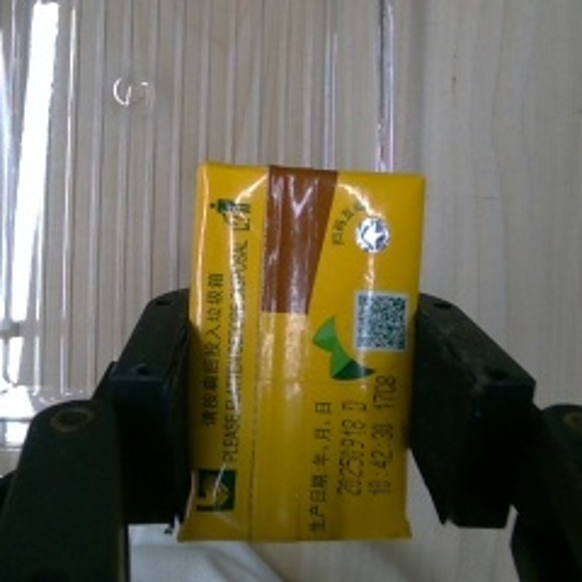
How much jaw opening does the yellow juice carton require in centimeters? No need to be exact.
3 centimetres
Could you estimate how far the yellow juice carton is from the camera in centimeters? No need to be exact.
7 centimetres
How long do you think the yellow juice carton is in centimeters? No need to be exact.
5 centimetres
